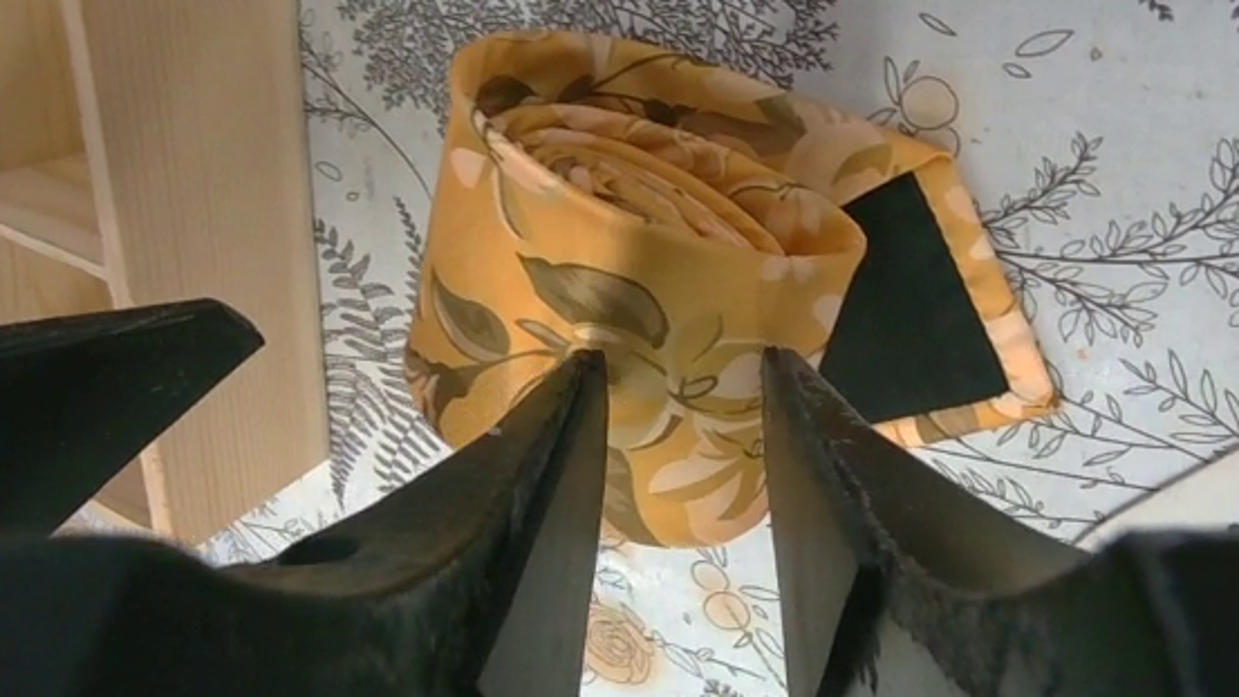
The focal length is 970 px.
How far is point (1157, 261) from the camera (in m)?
0.165
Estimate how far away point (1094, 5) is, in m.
0.157
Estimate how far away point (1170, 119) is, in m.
0.157
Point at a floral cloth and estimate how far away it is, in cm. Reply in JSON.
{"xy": [641, 229], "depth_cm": 14.1}
